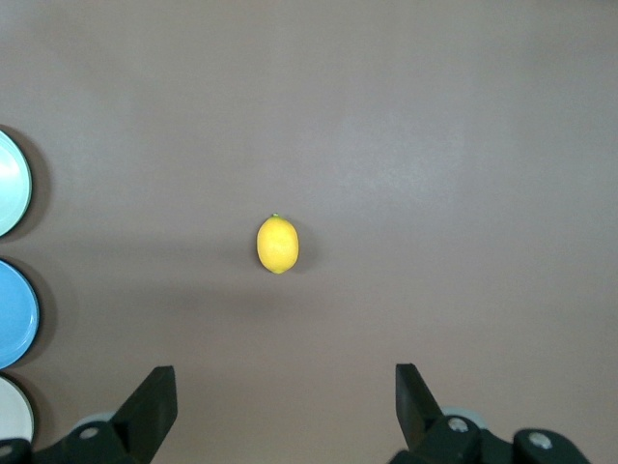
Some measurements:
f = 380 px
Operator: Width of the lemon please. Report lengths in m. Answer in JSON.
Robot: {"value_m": 0.062}
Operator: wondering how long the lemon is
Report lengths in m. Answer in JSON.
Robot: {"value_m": 0.088}
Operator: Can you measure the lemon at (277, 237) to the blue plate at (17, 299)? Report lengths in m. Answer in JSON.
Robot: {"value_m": 0.455}
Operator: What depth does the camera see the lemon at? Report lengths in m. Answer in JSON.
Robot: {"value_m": 0.563}
